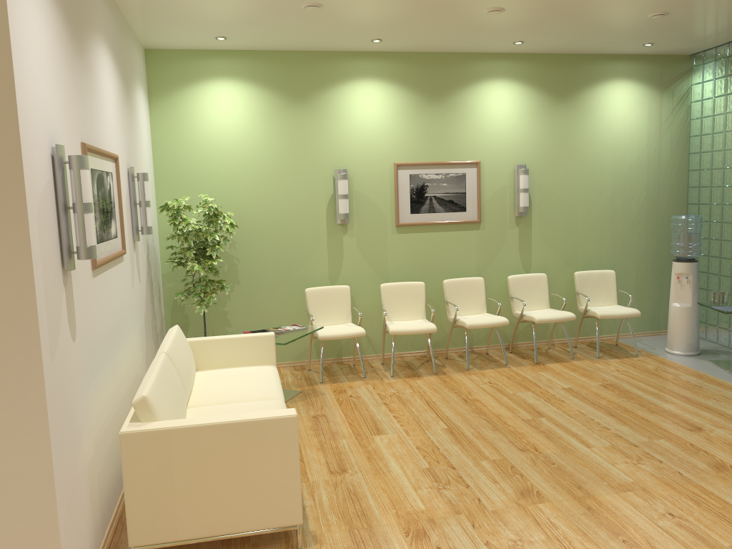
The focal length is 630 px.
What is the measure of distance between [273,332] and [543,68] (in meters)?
4.37

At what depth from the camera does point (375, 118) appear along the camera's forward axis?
6.83 m

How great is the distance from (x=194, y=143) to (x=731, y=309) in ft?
18.4

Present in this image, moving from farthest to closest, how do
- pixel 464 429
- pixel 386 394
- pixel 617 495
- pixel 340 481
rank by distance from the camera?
pixel 386 394 → pixel 464 429 → pixel 340 481 → pixel 617 495

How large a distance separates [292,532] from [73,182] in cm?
216

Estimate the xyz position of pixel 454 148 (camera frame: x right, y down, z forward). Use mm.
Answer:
(989, -1402, 7044)

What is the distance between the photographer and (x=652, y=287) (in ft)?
25.4

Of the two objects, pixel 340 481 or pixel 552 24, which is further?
pixel 552 24

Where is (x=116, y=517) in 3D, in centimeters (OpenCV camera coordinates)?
(-146, 143, 372)

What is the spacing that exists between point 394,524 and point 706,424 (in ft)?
9.18

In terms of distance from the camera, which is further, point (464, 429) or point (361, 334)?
point (361, 334)

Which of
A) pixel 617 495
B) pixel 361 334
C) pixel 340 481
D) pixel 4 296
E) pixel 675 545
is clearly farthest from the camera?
pixel 361 334

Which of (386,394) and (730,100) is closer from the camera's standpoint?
(386,394)

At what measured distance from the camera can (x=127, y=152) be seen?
4.93 metres

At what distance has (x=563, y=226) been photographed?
7.42m

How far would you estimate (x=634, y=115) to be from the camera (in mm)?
7430

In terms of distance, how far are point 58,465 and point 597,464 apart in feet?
10.8

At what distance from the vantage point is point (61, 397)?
2798 mm

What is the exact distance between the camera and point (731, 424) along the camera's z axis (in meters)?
4.88

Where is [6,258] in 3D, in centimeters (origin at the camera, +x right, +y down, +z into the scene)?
(-142, -6, 250)

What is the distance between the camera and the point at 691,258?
6795 mm

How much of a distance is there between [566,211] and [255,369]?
4297 mm

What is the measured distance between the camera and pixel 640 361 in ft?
22.0
